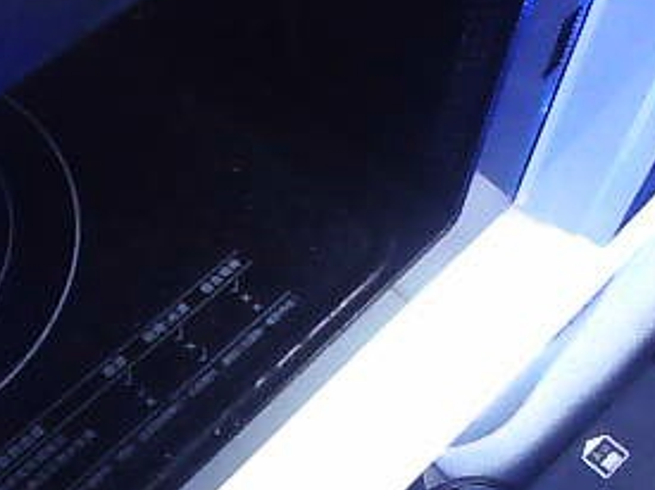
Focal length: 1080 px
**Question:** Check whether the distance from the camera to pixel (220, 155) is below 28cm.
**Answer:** no

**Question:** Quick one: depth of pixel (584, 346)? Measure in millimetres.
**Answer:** 613

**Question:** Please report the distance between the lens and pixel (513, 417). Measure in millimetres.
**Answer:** 607

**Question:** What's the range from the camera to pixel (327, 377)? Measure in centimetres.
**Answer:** 34

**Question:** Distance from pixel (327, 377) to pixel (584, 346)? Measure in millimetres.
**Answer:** 313

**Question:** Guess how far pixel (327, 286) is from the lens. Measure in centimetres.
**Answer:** 33

